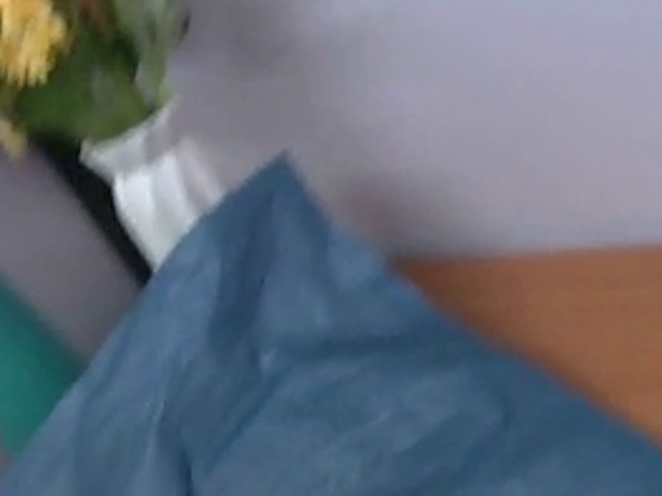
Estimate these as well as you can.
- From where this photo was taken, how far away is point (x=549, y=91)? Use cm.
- 65.7 cm
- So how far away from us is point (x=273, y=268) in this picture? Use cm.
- 65.4 cm
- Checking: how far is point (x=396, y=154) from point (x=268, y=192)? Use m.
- 0.149 m
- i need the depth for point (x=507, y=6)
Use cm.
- 63.3 cm
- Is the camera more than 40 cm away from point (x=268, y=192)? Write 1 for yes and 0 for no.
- 1
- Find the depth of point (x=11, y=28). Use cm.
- 55.3 cm
